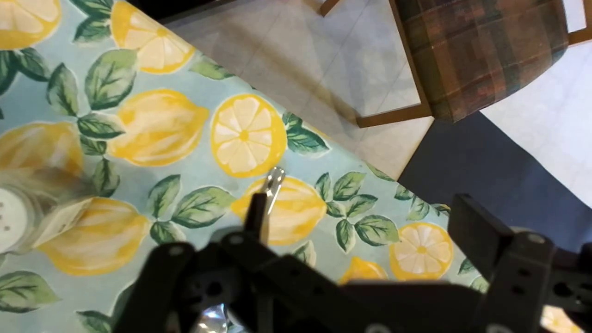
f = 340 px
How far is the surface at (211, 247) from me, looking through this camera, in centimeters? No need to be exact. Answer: The camera is 12cm from the surface at (211, 247).
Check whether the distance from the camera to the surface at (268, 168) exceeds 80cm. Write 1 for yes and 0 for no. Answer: 0
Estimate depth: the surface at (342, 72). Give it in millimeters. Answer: About 1155mm from the camera.
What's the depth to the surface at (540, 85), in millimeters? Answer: I'd say 1383mm.
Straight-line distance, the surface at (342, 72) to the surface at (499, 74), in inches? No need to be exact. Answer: approx 20in
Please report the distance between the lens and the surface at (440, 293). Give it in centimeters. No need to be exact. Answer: The camera is 9cm from the surface at (440, 293).
